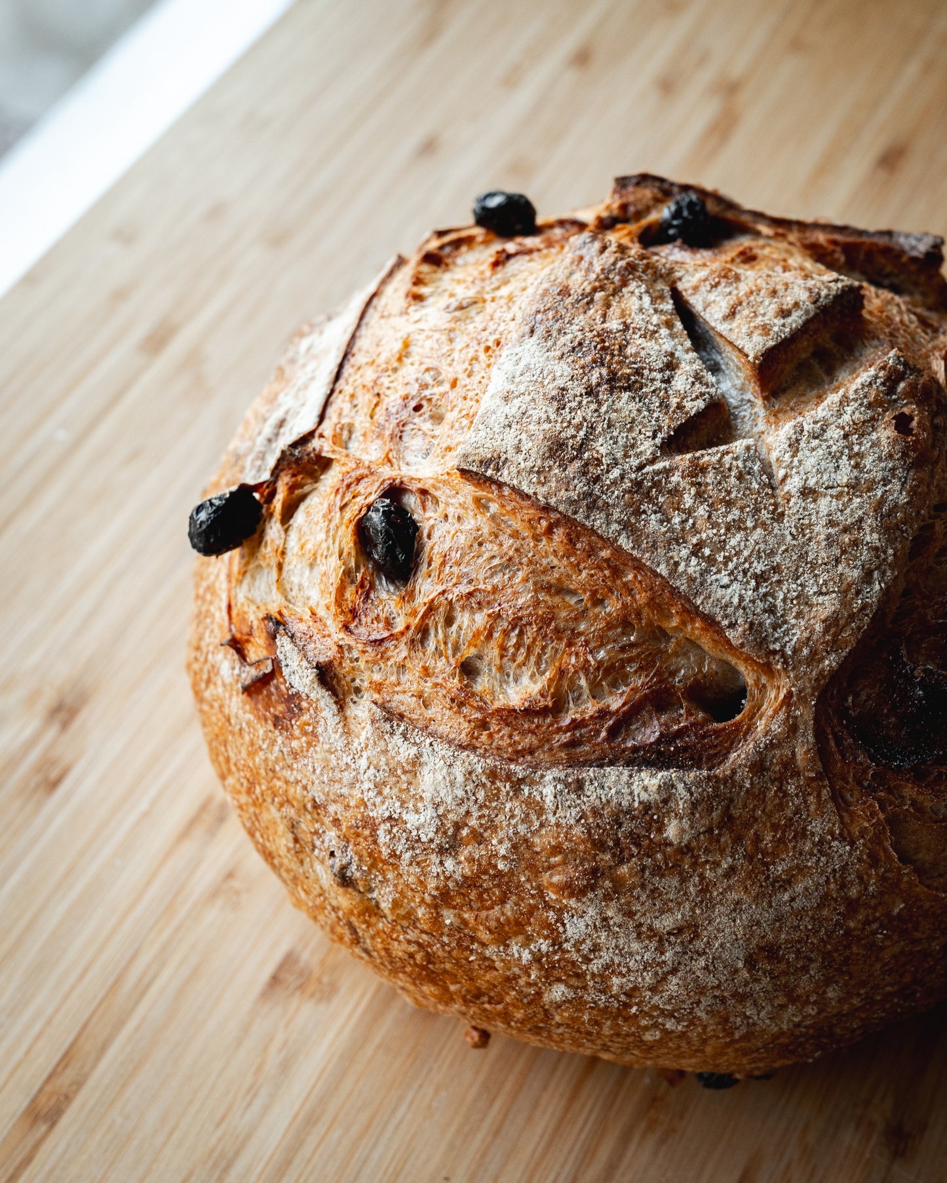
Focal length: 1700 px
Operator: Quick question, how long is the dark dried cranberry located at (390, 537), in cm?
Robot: About 1.7 cm.
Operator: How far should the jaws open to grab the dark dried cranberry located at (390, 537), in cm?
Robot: About 1.1 cm.
